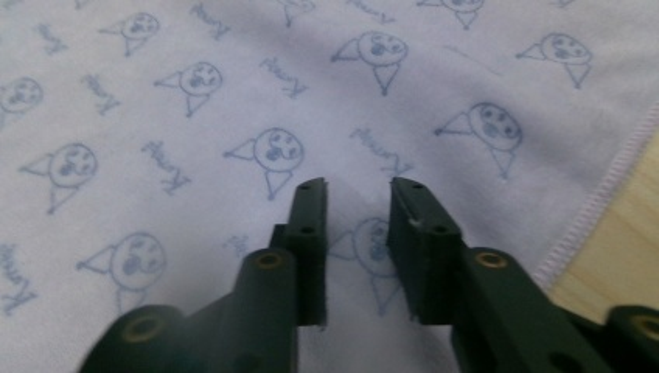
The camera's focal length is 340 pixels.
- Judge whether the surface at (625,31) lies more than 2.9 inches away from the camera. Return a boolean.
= True
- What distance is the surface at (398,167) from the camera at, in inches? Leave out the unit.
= 5.1
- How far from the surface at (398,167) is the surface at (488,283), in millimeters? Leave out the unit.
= 72
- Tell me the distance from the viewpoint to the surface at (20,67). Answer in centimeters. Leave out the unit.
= 17.5
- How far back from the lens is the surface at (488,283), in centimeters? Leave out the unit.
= 6.2
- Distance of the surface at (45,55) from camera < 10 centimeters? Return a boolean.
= False
